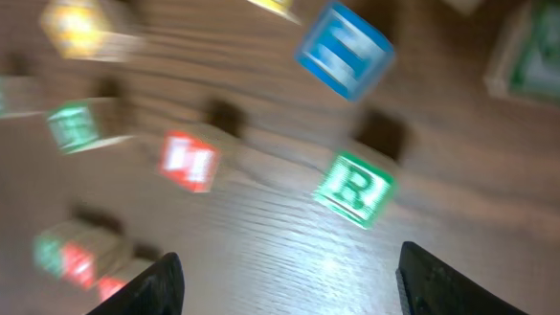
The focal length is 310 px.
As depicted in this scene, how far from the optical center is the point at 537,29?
0.109m

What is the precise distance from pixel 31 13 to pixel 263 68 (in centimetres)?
20.1

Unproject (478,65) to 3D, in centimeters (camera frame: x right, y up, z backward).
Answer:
(9.2, 4.3, -14.3)

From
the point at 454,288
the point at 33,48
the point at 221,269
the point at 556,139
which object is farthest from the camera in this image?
the point at 33,48

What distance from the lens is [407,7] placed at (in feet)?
0.488

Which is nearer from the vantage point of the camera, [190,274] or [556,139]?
[556,139]

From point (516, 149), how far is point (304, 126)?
0.344 ft

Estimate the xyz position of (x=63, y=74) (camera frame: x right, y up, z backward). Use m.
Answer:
(-0.168, 0.065, -0.242)

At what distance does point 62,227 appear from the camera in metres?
0.271

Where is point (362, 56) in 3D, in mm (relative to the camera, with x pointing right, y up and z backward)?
(35, 43, -132)

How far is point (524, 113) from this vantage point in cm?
14.1

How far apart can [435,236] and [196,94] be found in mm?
165

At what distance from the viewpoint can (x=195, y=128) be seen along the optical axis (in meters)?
0.191

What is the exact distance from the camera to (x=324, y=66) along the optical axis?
0.455 feet

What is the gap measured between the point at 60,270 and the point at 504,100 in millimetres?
324

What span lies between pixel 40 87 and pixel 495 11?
31.5 centimetres

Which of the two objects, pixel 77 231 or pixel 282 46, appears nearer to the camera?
pixel 282 46

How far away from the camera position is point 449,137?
154 mm

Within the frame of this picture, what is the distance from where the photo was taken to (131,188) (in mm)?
242

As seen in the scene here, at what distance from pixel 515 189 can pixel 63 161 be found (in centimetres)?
32.2

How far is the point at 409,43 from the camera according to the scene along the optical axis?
0.498 feet

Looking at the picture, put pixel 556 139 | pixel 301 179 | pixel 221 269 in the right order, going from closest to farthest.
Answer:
pixel 556 139
pixel 301 179
pixel 221 269
